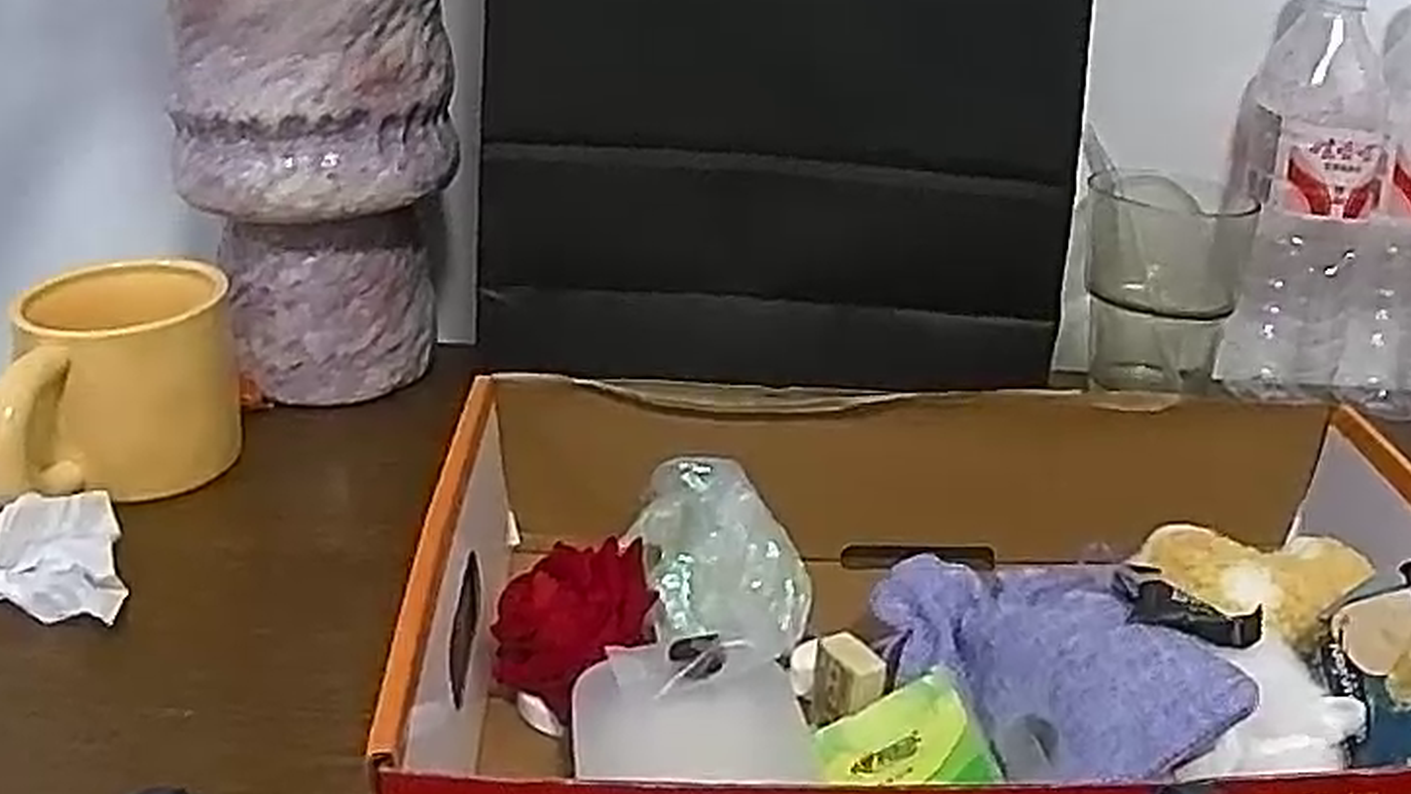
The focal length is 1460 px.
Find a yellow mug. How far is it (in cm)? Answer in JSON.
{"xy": [115, 397], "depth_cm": 55.4}
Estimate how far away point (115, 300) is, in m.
0.611
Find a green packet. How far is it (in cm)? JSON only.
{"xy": [915, 740], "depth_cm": 39.3}
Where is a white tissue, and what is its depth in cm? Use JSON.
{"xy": [39, 555], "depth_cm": 50.6}
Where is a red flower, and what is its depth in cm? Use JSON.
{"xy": [580, 600], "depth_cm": 43.6}
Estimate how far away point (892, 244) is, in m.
0.617
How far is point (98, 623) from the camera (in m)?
0.492
